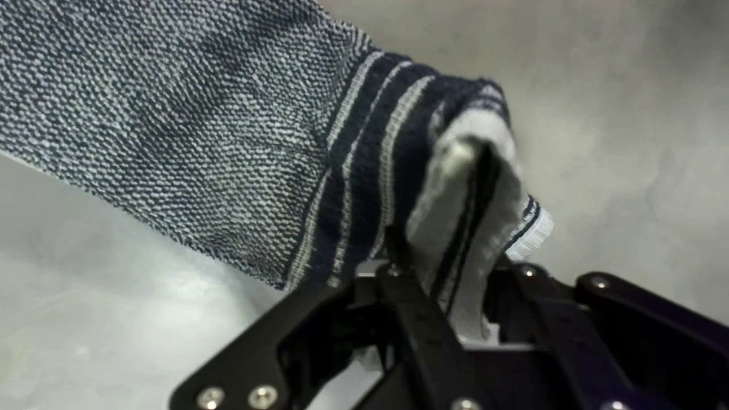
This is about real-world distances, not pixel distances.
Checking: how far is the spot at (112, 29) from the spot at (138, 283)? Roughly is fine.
14 centimetres.
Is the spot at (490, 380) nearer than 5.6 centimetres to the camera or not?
No.
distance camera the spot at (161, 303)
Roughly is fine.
25 centimetres.
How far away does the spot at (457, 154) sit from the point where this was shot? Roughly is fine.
12 centimetres.
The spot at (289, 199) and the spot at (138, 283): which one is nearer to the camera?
The spot at (289, 199).
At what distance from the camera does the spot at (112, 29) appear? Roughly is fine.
18 centimetres.
